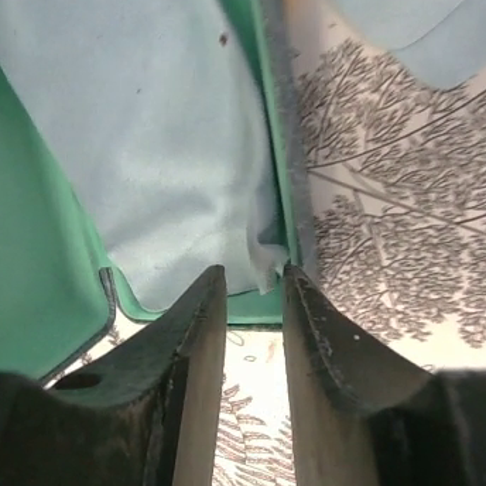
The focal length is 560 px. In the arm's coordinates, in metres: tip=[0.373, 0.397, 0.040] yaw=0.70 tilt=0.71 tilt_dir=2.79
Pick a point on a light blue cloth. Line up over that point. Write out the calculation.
Light blue cloth: pixel (102, 21)
Going straight down, the gripper lands at: (272, 263)
Error right in the picture ≈ -0.047 m
Error up in the picture ≈ 0.068 m
Picture right, in the arm's axes = (cos(yaw), sin(yaw)) = (cos(0.70), sin(0.70)) = (0.765, 0.644)
Picture up, in the arm's axes = (-sin(yaw), cos(yaw)) = (-0.644, 0.765)
Move = error right × picture right + error up × picture up = -0.047 × (0.765, 0.644) + 0.068 × (-0.644, 0.765) = (-0.080, 0.022) m
Goal = tip + move = (0.373, 0.397) + (-0.080, 0.022) = (0.293, 0.419) m
Length of the move = √((-0.080)² + 0.022²) = 0.083 m
Lined up before moving (within 0.02 m)? 0.083 ≥ 0.02, so no
